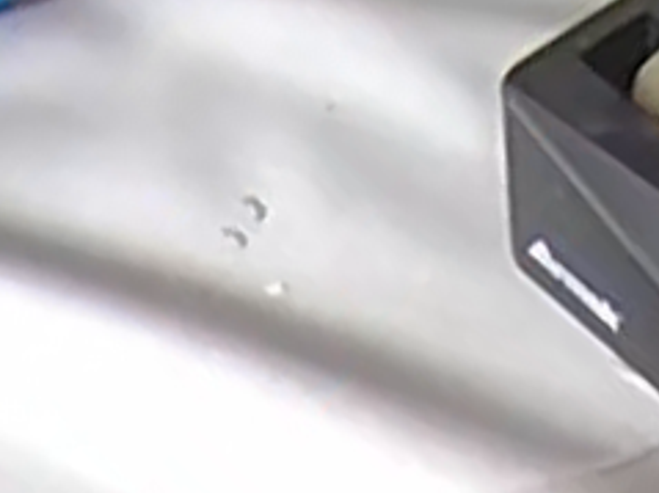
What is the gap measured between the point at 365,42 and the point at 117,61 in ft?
0.295

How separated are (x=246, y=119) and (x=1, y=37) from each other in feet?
0.332

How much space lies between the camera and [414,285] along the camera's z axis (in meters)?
0.599

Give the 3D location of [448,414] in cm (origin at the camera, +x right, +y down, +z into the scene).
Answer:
(3.7, 5.2, 56.5)

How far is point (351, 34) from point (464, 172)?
8.1 cm

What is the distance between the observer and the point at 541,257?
57.4cm

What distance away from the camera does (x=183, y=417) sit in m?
0.577

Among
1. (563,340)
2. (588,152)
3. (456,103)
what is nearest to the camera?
(588,152)

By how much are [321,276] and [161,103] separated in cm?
9.9

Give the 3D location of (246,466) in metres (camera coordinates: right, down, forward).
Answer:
(-0.025, 0.067, 0.561)

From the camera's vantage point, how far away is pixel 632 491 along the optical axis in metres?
0.525

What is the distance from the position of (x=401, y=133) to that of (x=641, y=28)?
12.2cm

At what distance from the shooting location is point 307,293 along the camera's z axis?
60.4 cm

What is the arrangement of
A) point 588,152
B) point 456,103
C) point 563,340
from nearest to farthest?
point 588,152, point 563,340, point 456,103

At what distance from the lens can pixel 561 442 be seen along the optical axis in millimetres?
541

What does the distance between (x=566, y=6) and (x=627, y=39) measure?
0.134 metres

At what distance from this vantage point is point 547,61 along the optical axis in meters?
0.533

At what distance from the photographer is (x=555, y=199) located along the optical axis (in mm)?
542

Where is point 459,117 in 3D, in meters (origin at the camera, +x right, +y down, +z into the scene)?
(0.045, -0.045, 0.639)

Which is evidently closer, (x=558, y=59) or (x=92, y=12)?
(x=558, y=59)

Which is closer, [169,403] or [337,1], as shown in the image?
[169,403]

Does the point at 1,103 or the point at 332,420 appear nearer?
the point at 332,420

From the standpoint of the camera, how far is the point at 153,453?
0.573 metres
